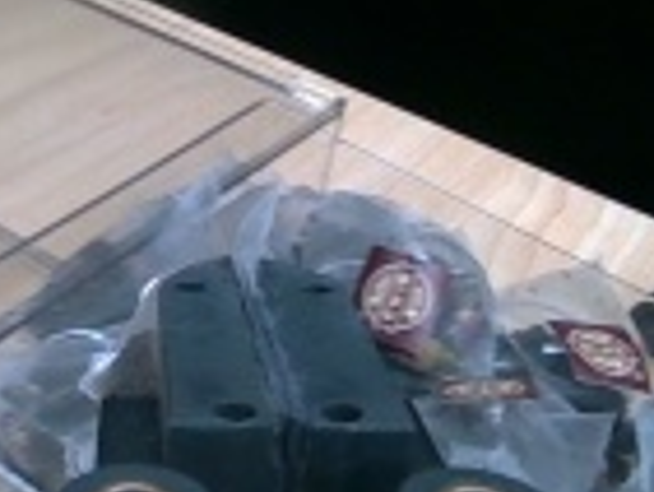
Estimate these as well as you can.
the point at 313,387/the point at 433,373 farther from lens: the point at 433,373
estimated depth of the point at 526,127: 95 cm
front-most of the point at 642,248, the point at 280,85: the point at 280,85
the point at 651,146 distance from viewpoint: 88 cm
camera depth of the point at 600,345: 24 cm
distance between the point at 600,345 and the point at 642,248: 23 cm
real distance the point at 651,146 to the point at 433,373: 71 cm
